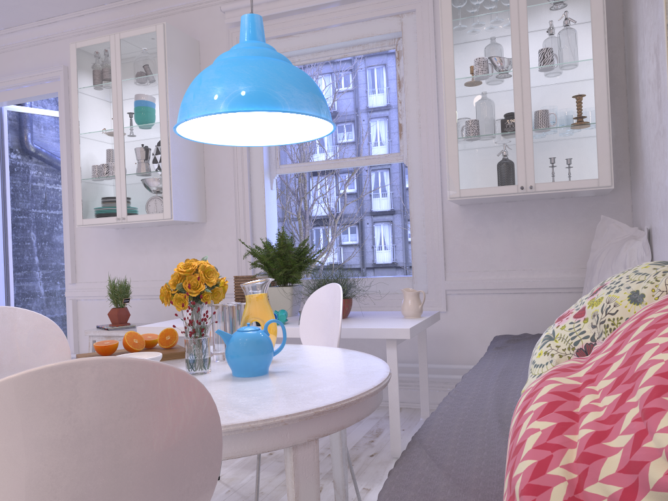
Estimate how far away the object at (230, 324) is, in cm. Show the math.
Edges: (229, 302), (222, 361)
Physical size ≈ 19.7 cm
Size in the image = sqrt((229 - 222)^2 + (361 - 302)^2) = 59 px
Focal length ≈ 580 px
Depth = focal length * physical size / size in the image = 580 * 19.7 / 59 = 193.7 cm
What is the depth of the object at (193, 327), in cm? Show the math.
Edges: (192, 297), (192, 374)
Physical size ≈ 22.7 cm
Size in the image = 374 - 297 = 77 px
Depth = focal length * physical size / size in the image = 580 * 22.7 / 77 = 171.0 cm
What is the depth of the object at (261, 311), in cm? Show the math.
Edges: (266, 277), (272, 345)
Physical size ≈ 21.8 cm
Size in the image = sqrt((272 - 266)^2 + (345 - 277)^2) = 68 px
Depth = focal length * physical size / size in the image = 580 * 21.8 / 68 = 185.9 cm
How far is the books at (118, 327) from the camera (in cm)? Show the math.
Edges: (96, 327), (135, 325)
Physical size ≈ 26.7 cm
Size in the image = sqrt((135 - 96)^2 + (327 - 325)^2) = 39 px
Depth = focal length * physical size / size in the image = 580 * 26.7 / 39 = 397.1 cm
